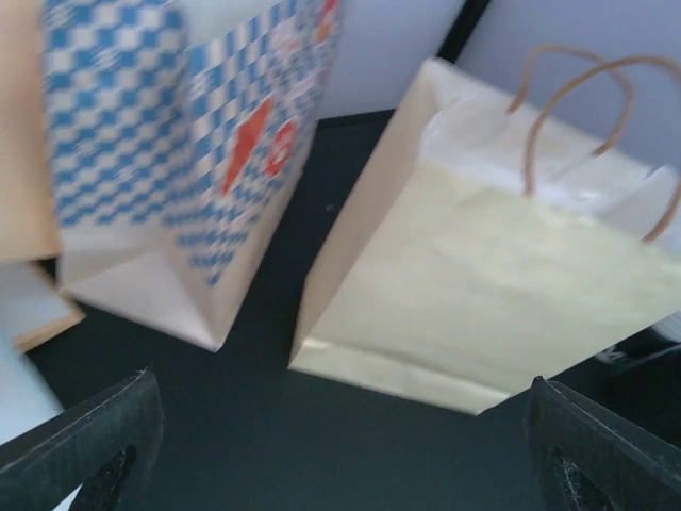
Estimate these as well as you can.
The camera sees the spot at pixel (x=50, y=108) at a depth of 9 inches.
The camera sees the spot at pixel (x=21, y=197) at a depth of 12 inches.
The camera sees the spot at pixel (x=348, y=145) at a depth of 25 inches.
